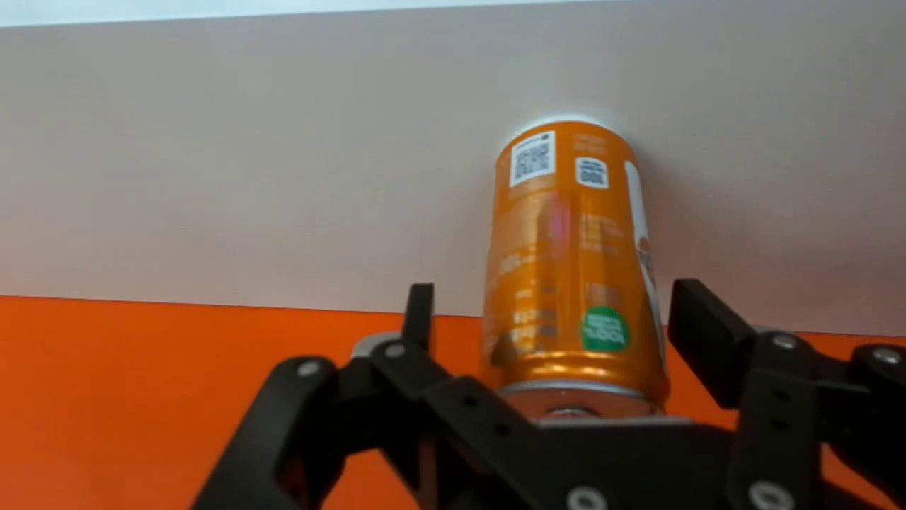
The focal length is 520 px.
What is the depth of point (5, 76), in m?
0.205
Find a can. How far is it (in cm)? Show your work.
Location: (569, 241)
Edge pixels: (486, 270), (652, 268)
Apparent span = sqrt((652 - 486)^2 + (270 - 268)^2) = 166 px
True span: about 5.2 cm
Distance = focal length * true span / apparent span = 520 * 5.2 / 166 = 16.3 cm
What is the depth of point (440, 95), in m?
0.191
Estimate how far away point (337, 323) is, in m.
0.329
